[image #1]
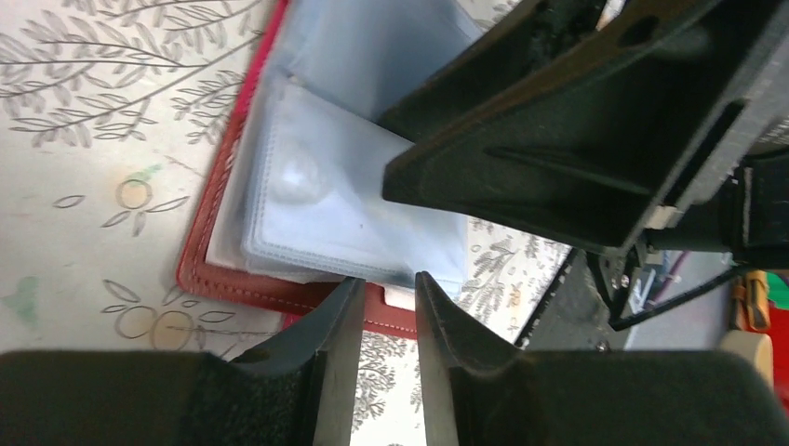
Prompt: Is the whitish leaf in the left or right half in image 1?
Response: Left

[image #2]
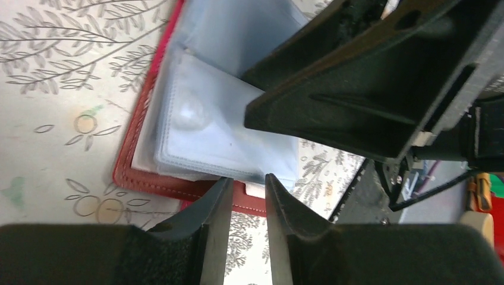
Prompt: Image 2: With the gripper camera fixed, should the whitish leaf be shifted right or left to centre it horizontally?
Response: Right

